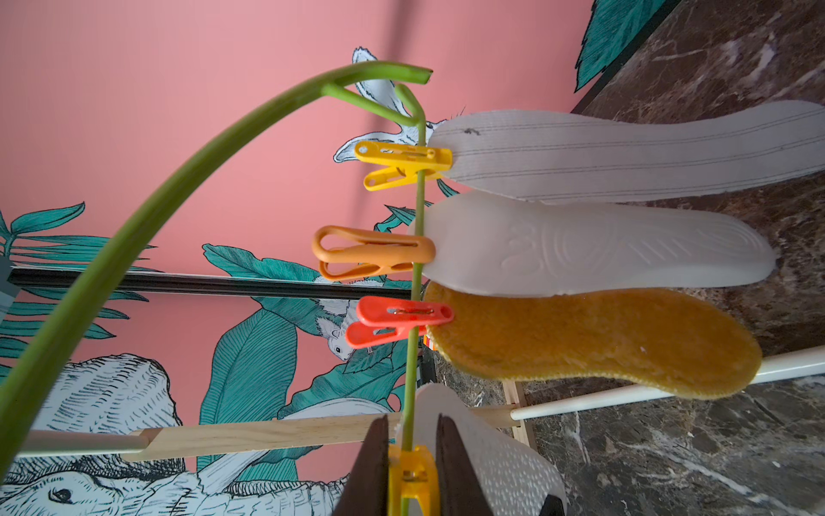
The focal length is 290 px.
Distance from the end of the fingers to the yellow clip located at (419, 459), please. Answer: 0.3 in
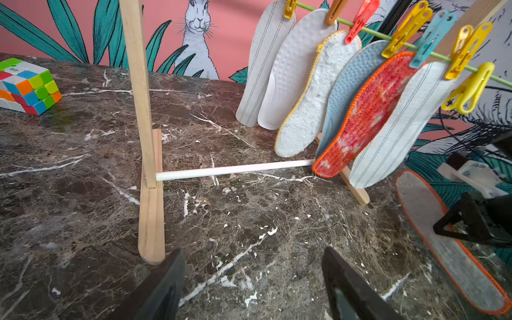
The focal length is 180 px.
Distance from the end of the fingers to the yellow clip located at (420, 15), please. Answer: 11.0 in
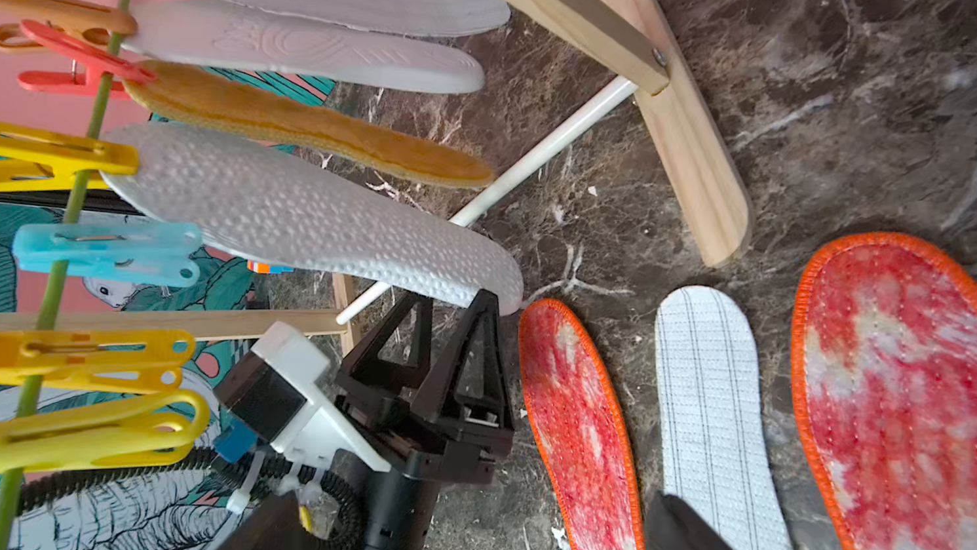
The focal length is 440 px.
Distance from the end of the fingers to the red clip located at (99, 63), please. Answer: 9.4 in
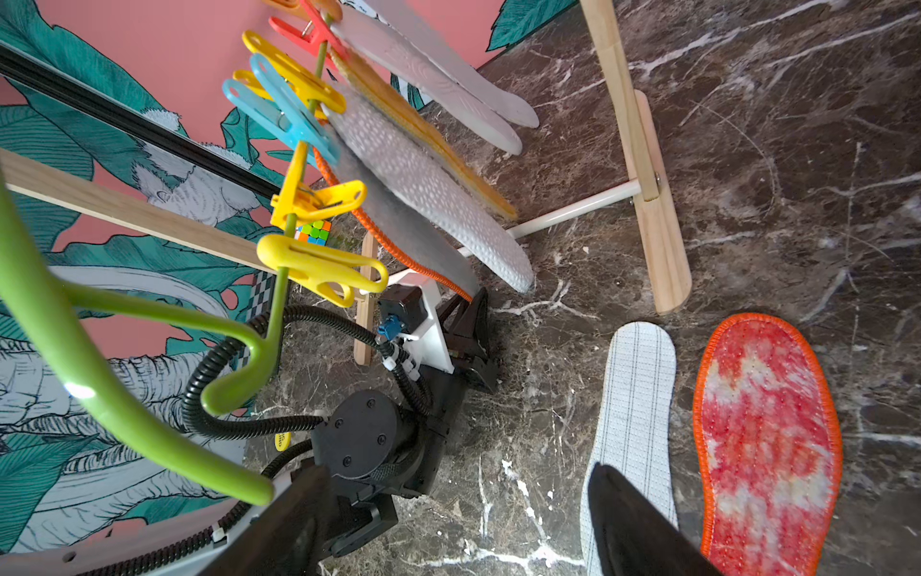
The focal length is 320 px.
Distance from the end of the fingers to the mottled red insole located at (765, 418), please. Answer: 10.0 in
